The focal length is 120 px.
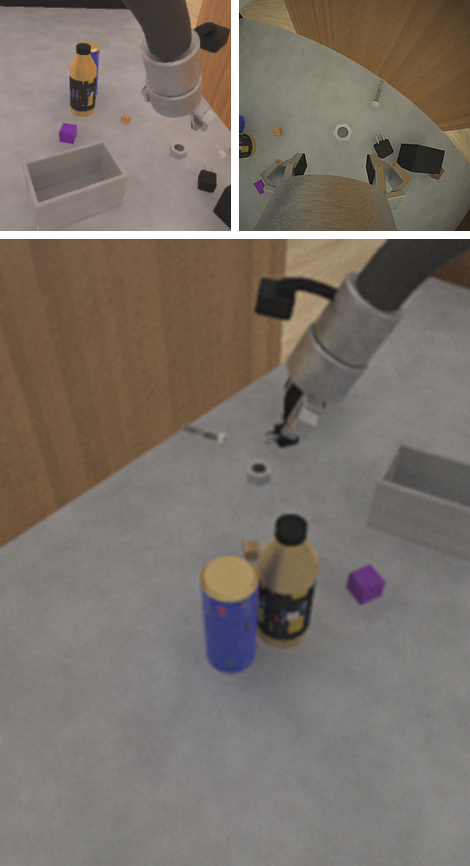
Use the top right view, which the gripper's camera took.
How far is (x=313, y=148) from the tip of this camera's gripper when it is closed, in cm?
12.4

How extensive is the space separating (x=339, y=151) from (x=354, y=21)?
64.7 cm

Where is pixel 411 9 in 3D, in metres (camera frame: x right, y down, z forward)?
(0.236, -0.407, 0.288)

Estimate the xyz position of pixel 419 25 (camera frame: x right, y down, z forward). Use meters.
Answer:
(0.279, -0.363, 0.334)

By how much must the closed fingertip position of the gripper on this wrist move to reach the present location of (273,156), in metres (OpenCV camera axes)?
(-0.160, 0.046, 0.090)

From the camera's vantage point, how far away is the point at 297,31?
0.832m

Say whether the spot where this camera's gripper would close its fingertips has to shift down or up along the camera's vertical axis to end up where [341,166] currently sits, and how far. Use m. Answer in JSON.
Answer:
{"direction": "down", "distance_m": 0.054}

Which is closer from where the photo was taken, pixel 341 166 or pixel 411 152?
pixel 411 152

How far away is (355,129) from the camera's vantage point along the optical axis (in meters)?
0.240

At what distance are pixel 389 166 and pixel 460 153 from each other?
14.24 inches

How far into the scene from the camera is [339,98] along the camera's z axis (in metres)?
0.249

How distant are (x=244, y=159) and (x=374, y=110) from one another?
1.161ft

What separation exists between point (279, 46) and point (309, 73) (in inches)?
6.28

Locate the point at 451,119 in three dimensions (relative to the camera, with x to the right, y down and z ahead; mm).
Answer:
(699, 25, 648)

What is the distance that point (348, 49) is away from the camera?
759mm

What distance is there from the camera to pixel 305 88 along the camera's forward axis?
0.803 ft

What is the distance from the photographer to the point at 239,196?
16.3 centimetres

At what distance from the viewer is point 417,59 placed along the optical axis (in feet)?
1.643

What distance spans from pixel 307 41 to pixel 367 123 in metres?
0.279

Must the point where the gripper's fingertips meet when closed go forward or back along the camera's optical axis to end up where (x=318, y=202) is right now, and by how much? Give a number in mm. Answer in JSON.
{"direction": "back", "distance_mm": 84}

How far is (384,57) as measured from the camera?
2.111 ft

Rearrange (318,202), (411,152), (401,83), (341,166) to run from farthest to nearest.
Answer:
(401,83) > (341,166) > (411,152) > (318,202)

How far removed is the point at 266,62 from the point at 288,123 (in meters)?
0.207

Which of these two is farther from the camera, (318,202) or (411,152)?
(411,152)

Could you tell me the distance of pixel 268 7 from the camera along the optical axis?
1152 millimetres

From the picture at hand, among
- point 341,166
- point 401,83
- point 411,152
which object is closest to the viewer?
point 411,152

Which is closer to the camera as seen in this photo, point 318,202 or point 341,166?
point 318,202
